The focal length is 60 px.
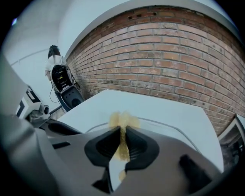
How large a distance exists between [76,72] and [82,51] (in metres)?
0.59

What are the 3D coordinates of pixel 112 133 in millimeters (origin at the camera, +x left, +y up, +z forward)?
(16, -54, 80)

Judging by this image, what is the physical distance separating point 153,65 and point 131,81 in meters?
0.22

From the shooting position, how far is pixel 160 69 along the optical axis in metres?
0.35

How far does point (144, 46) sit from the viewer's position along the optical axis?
32.7 centimetres

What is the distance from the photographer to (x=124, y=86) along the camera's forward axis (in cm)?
59.3

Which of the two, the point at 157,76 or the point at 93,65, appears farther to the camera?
the point at 93,65

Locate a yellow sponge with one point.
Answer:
(123, 119)

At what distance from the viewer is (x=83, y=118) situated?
9.89 inches

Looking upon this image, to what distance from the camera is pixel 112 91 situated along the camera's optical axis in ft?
1.64

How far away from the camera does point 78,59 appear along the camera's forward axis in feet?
2.63

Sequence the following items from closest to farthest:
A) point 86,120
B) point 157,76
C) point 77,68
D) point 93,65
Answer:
1. point 86,120
2. point 157,76
3. point 93,65
4. point 77,68

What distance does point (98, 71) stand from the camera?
677 millimetres

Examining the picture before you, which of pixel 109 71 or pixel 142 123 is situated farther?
pixel 109 71

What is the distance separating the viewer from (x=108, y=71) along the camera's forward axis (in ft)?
1.97

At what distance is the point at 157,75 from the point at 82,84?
134.8 centimetres

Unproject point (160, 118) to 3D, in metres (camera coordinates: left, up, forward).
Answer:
(-0.167, -0.092, 0.221)

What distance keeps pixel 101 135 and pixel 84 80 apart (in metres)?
1.23
